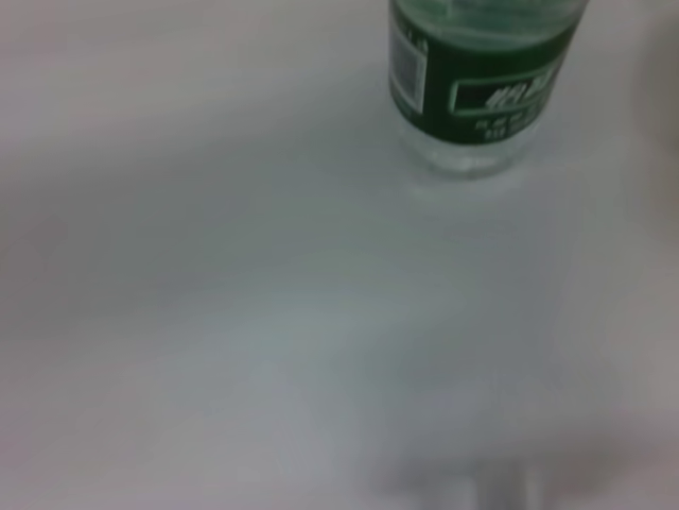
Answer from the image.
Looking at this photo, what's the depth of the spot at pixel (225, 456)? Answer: approx. 22.4 cm
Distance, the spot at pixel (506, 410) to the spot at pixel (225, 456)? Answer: approx. 9.9 cm
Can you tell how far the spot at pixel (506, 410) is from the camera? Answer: approx. 22.4 cm
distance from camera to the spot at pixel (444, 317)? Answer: approx. 23.7 cm
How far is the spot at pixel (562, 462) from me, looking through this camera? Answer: approx. 21.8 cm
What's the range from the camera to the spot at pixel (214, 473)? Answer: approx. 22.3 cm
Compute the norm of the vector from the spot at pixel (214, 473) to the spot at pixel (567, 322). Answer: approx. 13.5 cm
